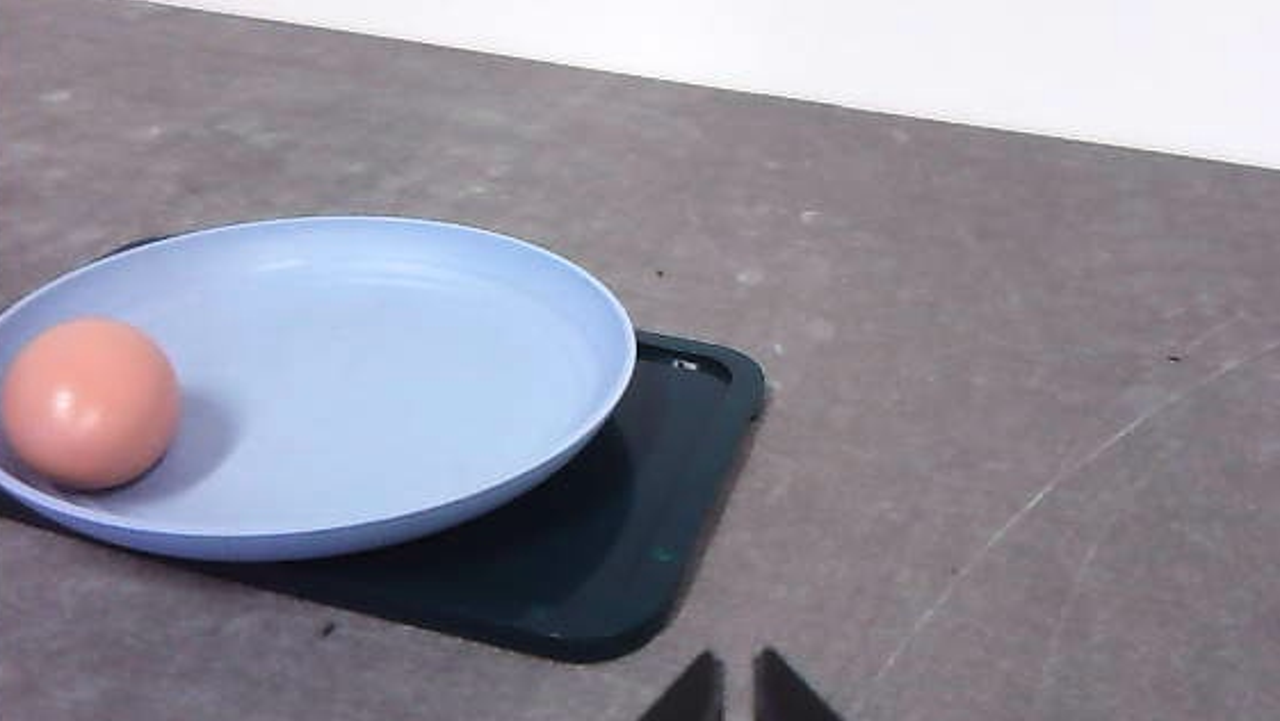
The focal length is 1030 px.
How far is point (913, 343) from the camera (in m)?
0.43
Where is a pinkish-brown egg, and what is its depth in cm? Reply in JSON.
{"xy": [87, 400], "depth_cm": 27.5}
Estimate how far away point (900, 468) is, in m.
0.36
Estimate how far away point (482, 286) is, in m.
0.40
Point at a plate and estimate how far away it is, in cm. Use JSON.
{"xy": [386, 377], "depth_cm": 35.7}
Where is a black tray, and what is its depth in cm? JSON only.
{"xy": [573, 571], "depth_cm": 29.1}
